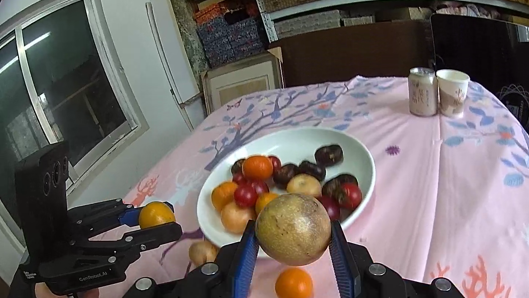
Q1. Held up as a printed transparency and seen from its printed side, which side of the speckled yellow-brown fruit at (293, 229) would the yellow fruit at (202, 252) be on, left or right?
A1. left

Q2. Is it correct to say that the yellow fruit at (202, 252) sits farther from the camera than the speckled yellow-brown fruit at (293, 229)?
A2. yes

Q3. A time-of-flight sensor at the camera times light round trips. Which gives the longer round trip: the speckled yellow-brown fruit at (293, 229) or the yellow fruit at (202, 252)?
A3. the yellow fruit

